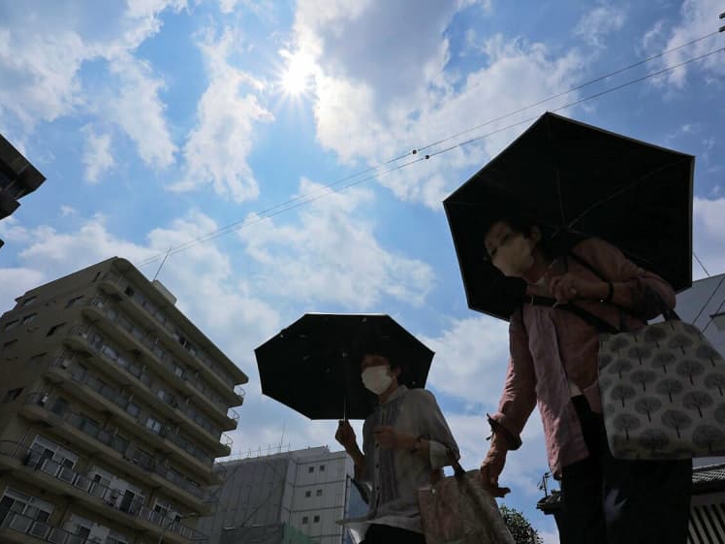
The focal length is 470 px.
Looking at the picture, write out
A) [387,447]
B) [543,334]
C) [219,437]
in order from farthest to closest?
[219,437]
[387,447]
[543,334]

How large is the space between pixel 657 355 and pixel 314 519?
5358 centimetres

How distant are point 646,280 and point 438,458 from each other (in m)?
1.92

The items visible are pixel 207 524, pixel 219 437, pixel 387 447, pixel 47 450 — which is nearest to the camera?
pixel 387 447

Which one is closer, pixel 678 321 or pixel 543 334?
pixel 678 321

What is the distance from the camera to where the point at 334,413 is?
17.2 ft

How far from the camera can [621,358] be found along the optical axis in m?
2.08

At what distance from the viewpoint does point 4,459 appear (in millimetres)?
21945

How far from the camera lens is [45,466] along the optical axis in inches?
923

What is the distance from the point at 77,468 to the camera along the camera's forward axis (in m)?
25.6

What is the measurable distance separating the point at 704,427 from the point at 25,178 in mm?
36272

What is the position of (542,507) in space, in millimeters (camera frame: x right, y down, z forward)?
(4796, 6273, 12443)

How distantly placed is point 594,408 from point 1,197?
34069 millimetres

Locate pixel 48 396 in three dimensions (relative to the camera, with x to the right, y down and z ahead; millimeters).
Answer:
(-16891, 6687, 25416)

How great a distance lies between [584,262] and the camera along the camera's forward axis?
275cm

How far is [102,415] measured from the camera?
27950 millimetres

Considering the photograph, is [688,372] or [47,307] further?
[47,307]

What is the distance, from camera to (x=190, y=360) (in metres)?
35.3

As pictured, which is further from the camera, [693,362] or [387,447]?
[387,447]

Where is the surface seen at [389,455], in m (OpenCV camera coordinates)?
(0.22, 1.48, 3.78)

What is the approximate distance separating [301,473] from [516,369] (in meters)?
54.6

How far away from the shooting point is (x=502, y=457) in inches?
111

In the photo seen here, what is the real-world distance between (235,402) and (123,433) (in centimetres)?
1134
